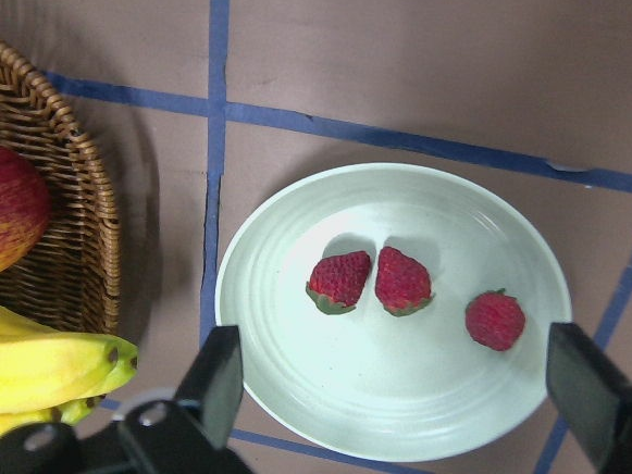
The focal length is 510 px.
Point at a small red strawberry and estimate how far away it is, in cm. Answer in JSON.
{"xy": [339, 275], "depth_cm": 26.8}
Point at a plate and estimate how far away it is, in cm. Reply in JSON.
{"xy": [373, 384], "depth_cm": 32.5}
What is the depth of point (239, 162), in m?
0.282
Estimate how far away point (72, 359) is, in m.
0.238
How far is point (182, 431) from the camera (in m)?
0.094
